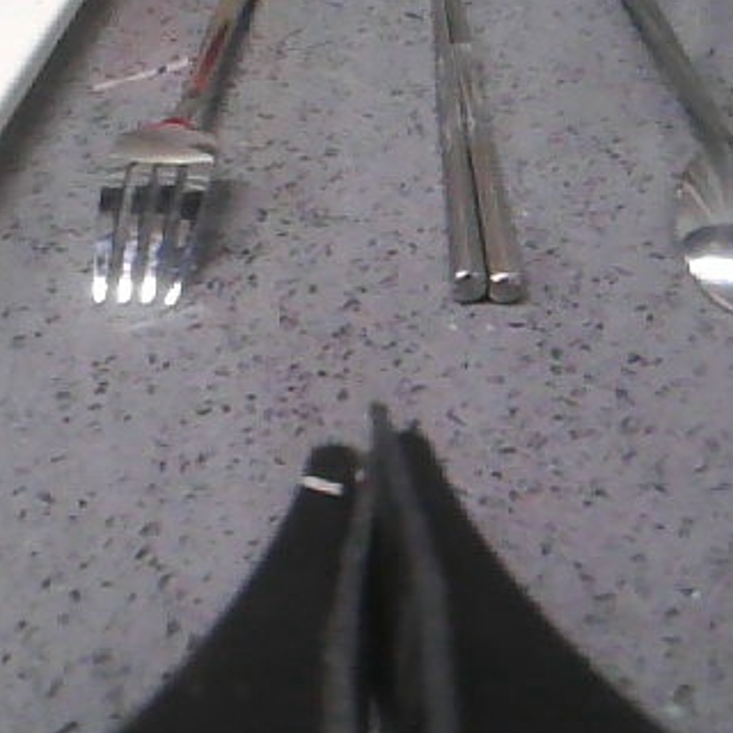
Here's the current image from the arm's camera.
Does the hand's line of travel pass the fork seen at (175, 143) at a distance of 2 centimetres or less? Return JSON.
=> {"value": false}
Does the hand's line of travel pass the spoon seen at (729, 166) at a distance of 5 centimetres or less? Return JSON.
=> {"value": false}
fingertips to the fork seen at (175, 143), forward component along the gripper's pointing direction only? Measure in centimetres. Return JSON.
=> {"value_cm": 14.3}
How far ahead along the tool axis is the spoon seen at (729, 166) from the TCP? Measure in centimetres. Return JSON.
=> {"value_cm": 16.5}
